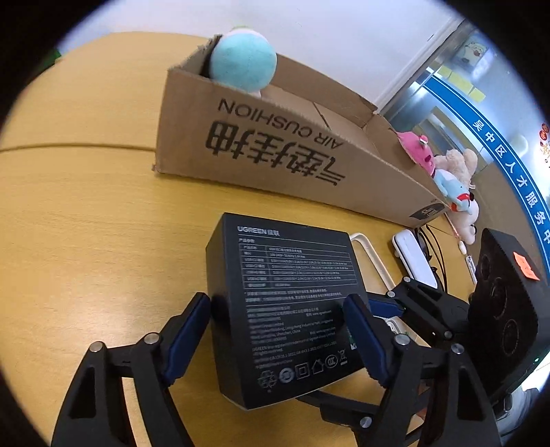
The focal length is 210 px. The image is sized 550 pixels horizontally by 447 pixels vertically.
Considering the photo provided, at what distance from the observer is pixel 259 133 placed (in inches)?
4.99

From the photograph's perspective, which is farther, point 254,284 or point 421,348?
point 254,284

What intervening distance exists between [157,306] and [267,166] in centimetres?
12.6

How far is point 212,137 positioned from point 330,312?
13.2 centimetres

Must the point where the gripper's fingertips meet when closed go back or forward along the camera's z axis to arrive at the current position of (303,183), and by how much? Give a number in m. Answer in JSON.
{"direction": "forward", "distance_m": 0.051}

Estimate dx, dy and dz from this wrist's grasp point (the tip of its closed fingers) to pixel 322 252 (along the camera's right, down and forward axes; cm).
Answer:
(3.0, -2.4, 0.4)

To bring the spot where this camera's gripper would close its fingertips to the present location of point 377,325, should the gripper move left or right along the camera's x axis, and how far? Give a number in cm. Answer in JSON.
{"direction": "right", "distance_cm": 4.6}

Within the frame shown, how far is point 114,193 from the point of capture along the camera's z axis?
0.12m

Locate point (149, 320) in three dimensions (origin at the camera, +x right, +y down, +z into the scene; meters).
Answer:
(-0.074, 0.049, 0.100)

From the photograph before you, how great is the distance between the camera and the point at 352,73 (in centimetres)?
68.9

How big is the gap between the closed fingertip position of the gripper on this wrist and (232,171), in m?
0.10

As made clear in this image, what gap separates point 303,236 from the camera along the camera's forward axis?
13.3cm

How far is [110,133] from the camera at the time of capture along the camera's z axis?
0.455 feet

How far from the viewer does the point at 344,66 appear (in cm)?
65.8

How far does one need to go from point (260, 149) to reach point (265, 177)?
31 mm

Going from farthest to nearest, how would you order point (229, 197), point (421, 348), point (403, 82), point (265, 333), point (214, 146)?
point (403, 82) > point (229, 197) > point (214, 146) > point (265, 333) > point (421, 348)

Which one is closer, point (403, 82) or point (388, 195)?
point (388, 195)

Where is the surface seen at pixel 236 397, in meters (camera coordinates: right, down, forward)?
(-0.019, 0.076, 0.077)

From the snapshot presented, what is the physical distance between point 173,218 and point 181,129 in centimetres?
6.3

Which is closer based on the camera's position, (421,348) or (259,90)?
(421,348)

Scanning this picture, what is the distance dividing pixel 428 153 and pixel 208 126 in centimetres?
58.7

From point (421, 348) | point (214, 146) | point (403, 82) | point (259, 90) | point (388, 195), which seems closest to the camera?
point (421, 348)

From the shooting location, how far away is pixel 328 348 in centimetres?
10.3

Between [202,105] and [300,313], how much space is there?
0.426 feet

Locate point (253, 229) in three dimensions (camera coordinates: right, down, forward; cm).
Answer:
(-1.3, -0.4, 11.6)

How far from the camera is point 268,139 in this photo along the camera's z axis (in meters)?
0.13

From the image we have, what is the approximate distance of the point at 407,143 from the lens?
47.9 cm
